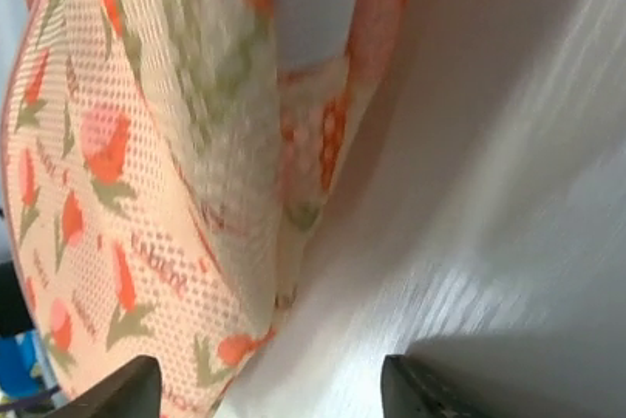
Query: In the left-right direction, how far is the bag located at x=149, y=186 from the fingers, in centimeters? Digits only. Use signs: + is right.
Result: -3.1
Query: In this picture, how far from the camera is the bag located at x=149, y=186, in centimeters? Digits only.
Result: 15.4
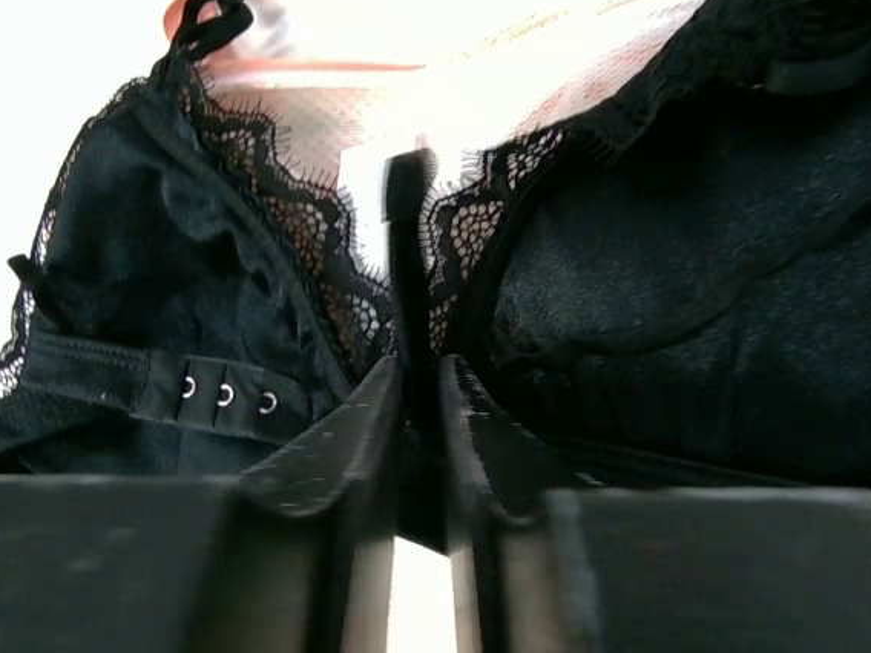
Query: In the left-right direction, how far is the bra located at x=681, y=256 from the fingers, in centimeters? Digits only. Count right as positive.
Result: 5.1
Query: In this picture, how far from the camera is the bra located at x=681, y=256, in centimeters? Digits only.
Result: 11.4
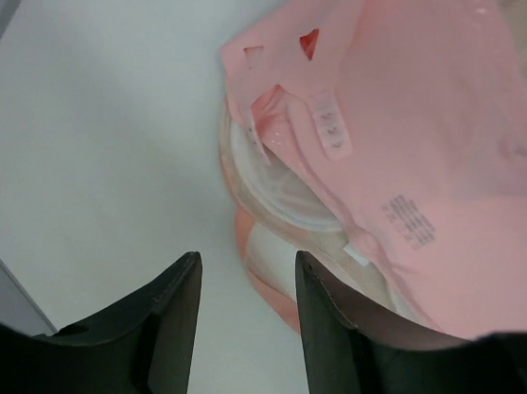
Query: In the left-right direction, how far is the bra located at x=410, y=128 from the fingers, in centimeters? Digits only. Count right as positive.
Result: 11.5
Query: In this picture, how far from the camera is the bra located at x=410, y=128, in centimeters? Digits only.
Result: 26.0
